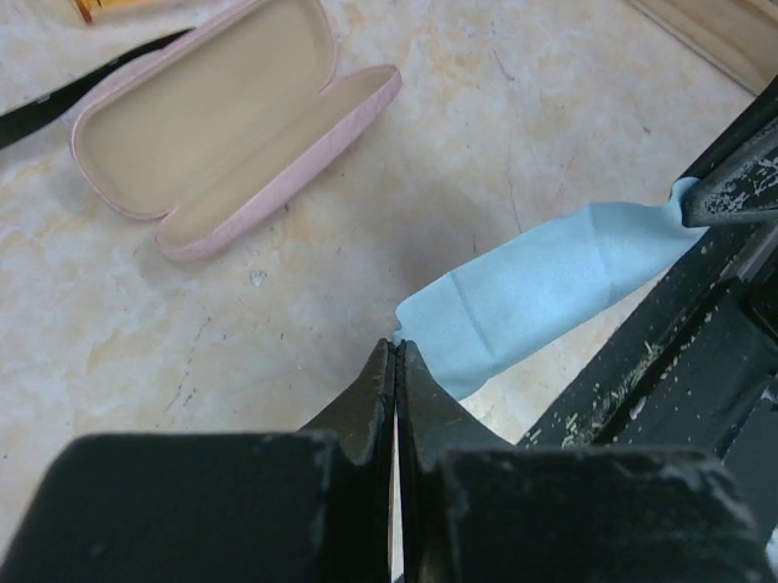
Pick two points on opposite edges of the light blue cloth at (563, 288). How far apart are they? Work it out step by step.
Actual span ≈ 3.5 cm
Opposite edges: (528, 232), (584, 321)
Span in pixels = sqrt((584 - 528)^2 + (321 - 232)^2) = 105 px
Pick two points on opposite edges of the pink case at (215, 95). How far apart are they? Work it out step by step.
Actual span ≈ 9.2 cm
Opposite edges: (170, 45), (299, 188)
Span in pixels = sqrt((299 - 170)^2 + (188 - 45)^2) = 193 px
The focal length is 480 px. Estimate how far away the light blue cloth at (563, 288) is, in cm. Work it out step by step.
Distance from the camera = focal length * actual span / span in pixels = 480 * 3.5 / 105 = 16.0 cm
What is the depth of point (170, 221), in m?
0.244
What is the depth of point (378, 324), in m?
0.267
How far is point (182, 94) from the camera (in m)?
0.239
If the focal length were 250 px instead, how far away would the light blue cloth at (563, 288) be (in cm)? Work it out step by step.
Distance from the camera = focal length * actual span / span in pixels = 250 * 3.5 / 105 = 8.3 cm
